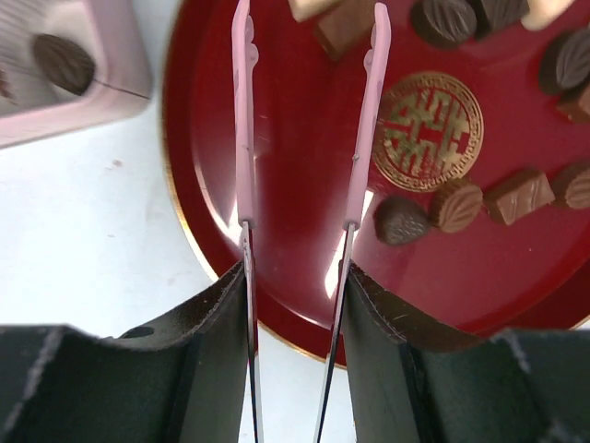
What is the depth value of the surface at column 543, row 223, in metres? 0.230 metres.
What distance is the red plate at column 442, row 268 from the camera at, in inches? The camera is 9.2 inches from the red plate at column 442, row 268.
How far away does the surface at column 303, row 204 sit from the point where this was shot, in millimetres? It's roughly 223 millimetres from the lens.
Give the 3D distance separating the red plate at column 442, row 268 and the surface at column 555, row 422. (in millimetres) 218 millimetres or so.
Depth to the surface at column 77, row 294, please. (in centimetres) 23.5 centimetres from the camera.
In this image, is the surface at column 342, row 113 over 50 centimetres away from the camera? No.
